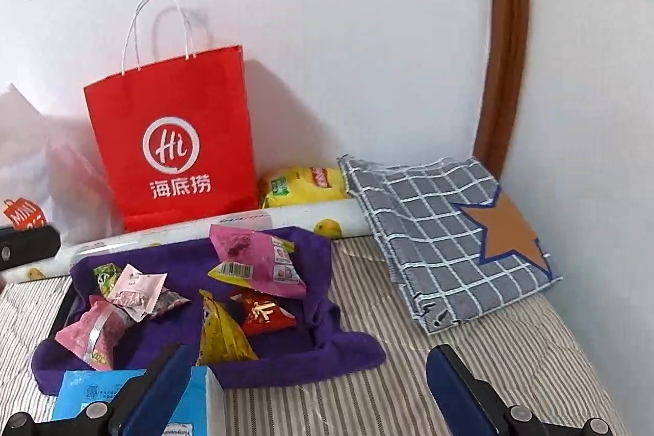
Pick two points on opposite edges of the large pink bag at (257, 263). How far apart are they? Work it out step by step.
Actual size ≈ 6.2 cm
Opposite edges: (252, 288), (264, 233)
Size in pixels = √((264 - 252)² + (288 - 233)²) = 56 px
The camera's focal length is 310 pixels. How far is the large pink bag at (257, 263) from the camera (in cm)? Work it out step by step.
Distance from the camera = focal length · actual size / size in pixels = 310 · 6.2 / 56 = 34.3 cm
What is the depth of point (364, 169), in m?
0.447
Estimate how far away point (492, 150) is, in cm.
53.3
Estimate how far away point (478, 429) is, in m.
0.068
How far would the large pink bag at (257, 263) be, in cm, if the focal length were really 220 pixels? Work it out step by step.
Distance from the camera = focal length · actual size / size in pixels = 220 · 6.2 / 56 = 24.4 cm
